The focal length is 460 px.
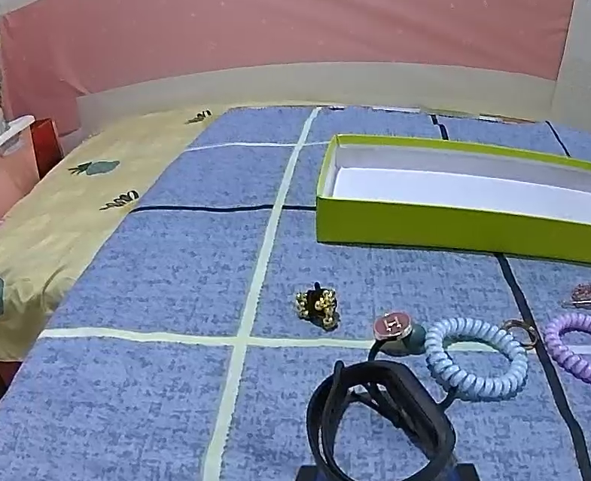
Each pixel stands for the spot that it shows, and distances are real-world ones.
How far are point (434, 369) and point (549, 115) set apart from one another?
1.54 m

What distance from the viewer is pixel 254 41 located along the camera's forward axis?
4.850 ft

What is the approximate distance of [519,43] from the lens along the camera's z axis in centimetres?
132.5

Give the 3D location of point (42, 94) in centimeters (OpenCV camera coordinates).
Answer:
(-103.6, -64.8, 162.9)

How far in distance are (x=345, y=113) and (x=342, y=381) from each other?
0.48 metres

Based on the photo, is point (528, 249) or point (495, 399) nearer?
point (495, 399)

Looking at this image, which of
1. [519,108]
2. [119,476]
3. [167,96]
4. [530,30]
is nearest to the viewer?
[119,476]

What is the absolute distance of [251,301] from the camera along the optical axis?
0.27 m

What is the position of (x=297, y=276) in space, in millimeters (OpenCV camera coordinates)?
(1, 22, 289)

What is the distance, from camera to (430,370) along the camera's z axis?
210 mm

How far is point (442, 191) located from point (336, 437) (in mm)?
270

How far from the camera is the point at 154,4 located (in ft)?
4.71

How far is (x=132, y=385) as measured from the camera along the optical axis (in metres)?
0.22

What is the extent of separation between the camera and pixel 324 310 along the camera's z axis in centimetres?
24.7

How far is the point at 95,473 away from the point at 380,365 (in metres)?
0.14

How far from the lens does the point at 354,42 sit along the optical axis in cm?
143.6

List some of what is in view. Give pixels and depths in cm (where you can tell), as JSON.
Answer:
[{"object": "black wristband", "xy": [384, 436], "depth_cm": 18.0}, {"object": "purple coil tie", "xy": [587, 350]}, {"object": "light blue coil tie", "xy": [478, 361]}, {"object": "pineapple-print bed", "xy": [38, 240], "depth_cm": 92.9}, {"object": "lime green box", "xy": [489, 233], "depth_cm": 29.5}]

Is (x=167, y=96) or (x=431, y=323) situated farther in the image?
(x=167, y=96)
